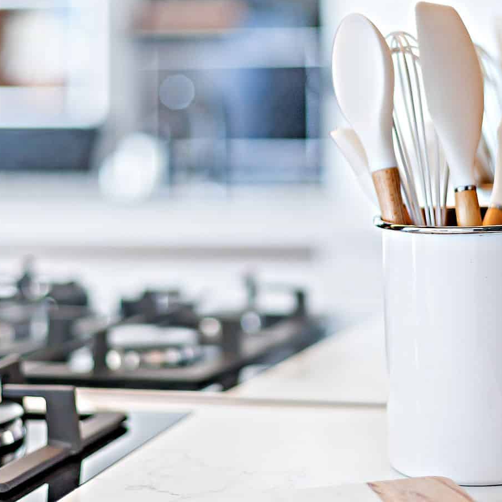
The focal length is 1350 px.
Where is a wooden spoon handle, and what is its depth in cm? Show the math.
Position in the image: (390, 195)
Edge pixels: (383, 168), (397, 223)
Span in the image = √((397 - 383)² + (223 - 168)²) = 57 px
True span ≈ 3.7 cm
Distance = focal length × true span / span in the image = 1350 × 3.7 / 57 = 87.6 cm
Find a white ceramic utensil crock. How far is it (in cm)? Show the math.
Position in the image: (479, 352)
Edge pixels: (473, 228), (485, 482)
Span in the image = √((485 - 473)² + (482 - 228)²) = 254 px
True span ≈ 16.0 cm
Distance = focal length × true span / span in the image = 1350 × 16.0 / 254 = 85.0 cm
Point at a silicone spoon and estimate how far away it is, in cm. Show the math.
Position in the image: (370, 105)
Edge pixels: (350, 15), (394, 222)
Span in the image = √((394 - 350)² + (222 - 15)²) = 212 px
True span ≈ 13.6 cm
Distance = focal length × true span / span in the image = 1350 × 13.6 / 212 = 86.6 cm
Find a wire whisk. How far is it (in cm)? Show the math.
Position in the image: (417, 138)
Edge pixels: (400, 31), (431, 224)
Span in the image = √((431 - 400)² + (224 - 31)²) = 195 px
True span ≈ 13.4 cm
Distance = focal length × true span / span in the image = 1350 × 13.4 / 195 = 92.8 cm
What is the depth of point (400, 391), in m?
0.869
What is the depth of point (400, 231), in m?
0.867
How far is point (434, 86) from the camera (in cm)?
85.4
